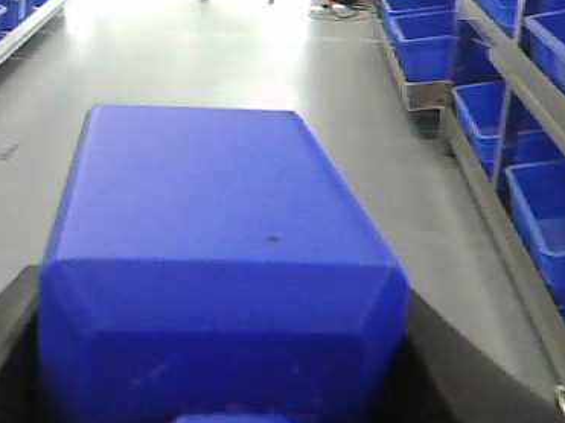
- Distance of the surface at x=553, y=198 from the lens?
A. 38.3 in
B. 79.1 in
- B
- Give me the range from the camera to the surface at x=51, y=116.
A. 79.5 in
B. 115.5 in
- B
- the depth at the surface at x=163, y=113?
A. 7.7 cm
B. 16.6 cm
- B
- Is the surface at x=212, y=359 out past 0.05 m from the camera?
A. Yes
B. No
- A
